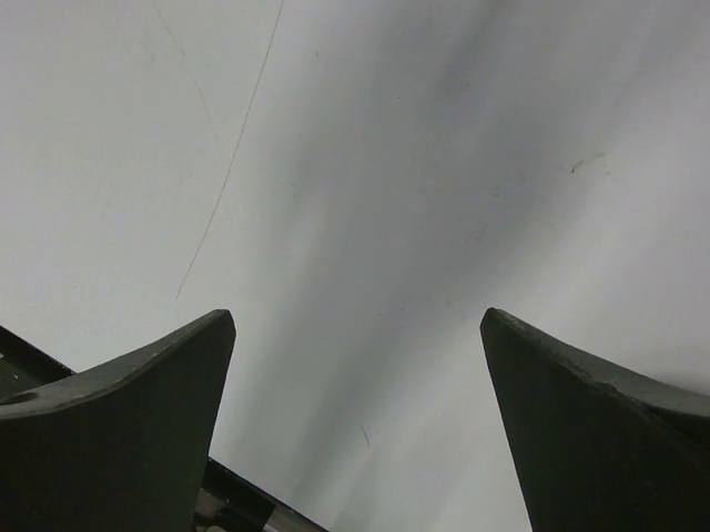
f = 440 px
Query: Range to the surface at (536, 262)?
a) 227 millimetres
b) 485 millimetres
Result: a)
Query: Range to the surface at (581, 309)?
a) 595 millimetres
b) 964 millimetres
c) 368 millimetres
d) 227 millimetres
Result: d)
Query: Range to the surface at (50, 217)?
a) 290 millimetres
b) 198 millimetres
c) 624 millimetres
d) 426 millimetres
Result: a)
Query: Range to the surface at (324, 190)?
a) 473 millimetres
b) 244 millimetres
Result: b)
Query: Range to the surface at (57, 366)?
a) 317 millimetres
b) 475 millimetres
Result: a)
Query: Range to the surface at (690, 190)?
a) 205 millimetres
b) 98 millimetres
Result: a)
